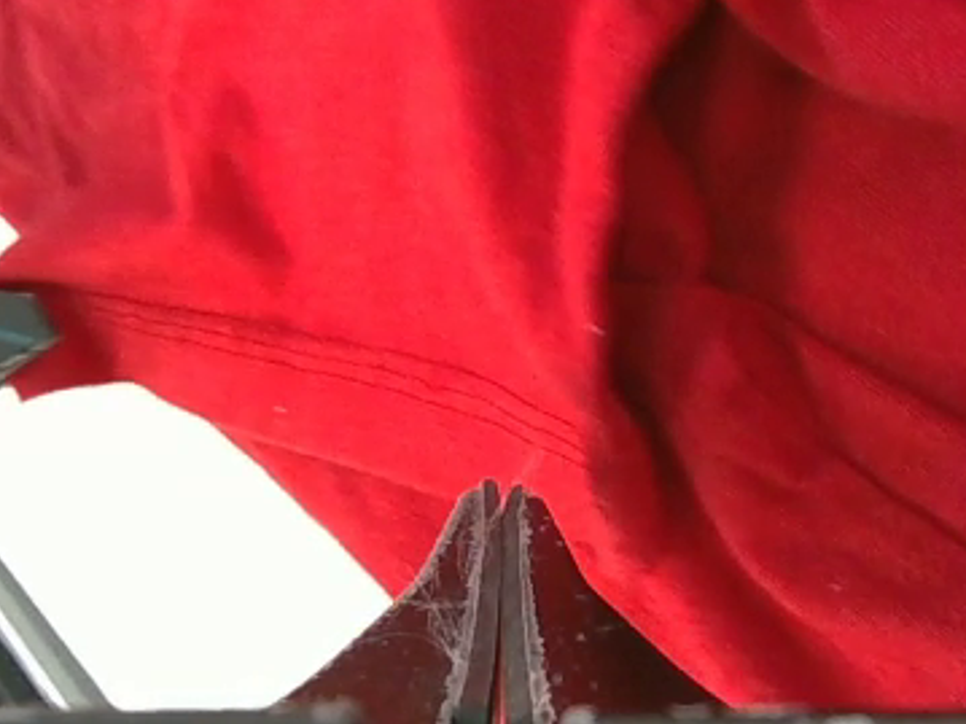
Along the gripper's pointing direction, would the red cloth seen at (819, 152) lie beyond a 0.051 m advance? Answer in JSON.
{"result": false}
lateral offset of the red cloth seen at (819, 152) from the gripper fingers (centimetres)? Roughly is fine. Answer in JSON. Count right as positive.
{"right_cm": 4}
